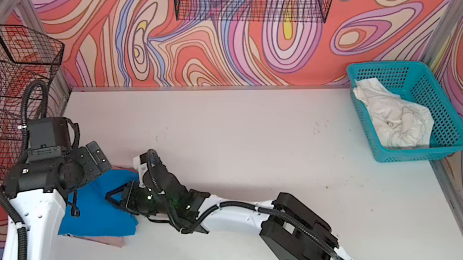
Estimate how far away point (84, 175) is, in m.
0.70
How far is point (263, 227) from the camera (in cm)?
61.0
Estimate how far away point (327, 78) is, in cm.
126.9
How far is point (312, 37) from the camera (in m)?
1.15
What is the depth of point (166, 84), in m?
1.28
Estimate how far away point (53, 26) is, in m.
1.08
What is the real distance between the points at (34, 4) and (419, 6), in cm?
111.2
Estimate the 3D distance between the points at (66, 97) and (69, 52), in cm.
16.0
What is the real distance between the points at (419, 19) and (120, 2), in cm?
89.0
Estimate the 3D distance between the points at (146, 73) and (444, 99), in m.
0.94
